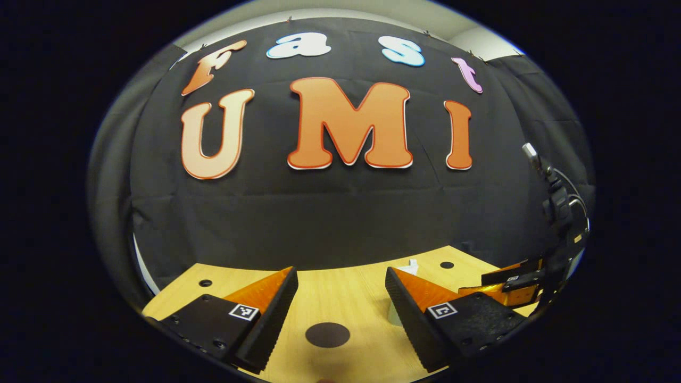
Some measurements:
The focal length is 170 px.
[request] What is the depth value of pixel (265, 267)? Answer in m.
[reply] 0.529 m
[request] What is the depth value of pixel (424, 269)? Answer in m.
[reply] 0.531 m
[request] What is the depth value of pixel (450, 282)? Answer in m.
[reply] 0.413 m
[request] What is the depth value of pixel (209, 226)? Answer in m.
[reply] 0.454 m
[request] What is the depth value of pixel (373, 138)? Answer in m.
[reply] 0.482 m
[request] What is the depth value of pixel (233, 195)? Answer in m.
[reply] 0.455 m
